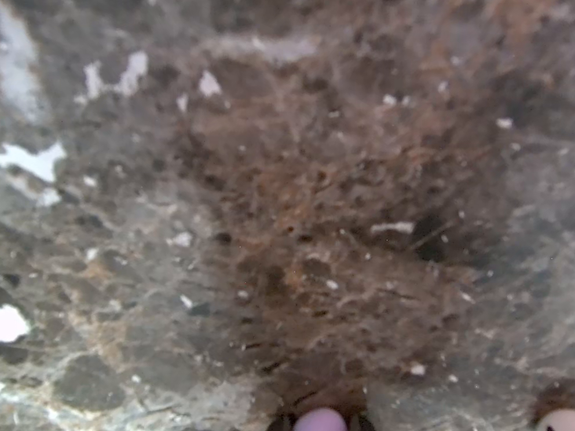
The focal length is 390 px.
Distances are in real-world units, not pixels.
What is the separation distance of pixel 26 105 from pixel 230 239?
4.1 centimetres

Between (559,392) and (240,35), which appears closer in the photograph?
(240,35)

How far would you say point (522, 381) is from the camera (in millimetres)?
85

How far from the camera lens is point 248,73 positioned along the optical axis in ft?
0.21

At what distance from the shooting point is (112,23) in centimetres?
6.4

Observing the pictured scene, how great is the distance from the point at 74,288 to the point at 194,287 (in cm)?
2.5

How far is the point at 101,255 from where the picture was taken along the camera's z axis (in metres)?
0.08

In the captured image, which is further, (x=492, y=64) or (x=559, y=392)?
(x=559, y=392)

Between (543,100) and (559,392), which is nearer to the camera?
(543,100)

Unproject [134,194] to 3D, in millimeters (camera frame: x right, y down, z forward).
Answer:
(-28, -4, 75)

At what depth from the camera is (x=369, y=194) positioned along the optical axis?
0.234 feet

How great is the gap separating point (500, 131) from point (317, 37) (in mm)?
35

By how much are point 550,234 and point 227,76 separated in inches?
2.58

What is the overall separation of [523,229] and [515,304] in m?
0.02

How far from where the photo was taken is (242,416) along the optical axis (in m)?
0.10

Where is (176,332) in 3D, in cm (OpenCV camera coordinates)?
(-2.4, 2.4, 8.7)

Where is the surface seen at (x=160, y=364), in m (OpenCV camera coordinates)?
(-0.029, 0.032, 0.091)

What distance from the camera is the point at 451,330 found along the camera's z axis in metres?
0.08

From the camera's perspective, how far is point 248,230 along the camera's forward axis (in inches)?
3.01

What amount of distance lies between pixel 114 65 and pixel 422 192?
0.187ft

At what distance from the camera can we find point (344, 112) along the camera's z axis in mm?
66
